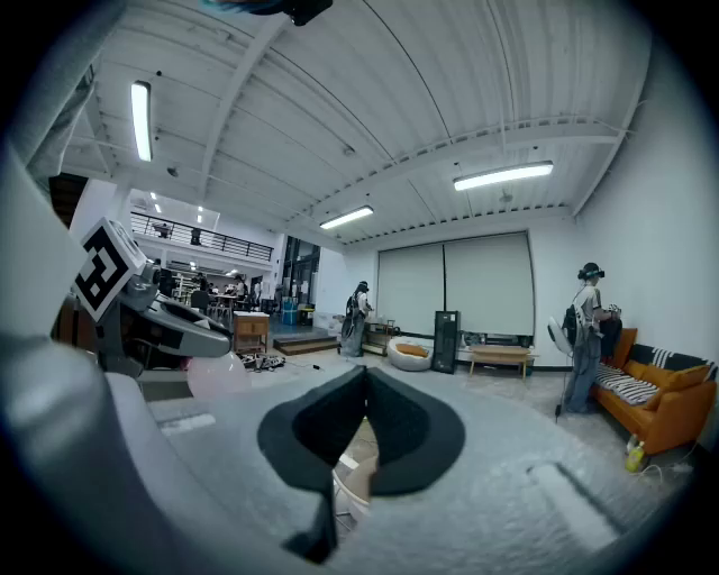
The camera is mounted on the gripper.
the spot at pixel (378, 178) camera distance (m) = 2.15
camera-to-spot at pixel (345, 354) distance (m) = 3.66
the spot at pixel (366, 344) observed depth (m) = 4.03
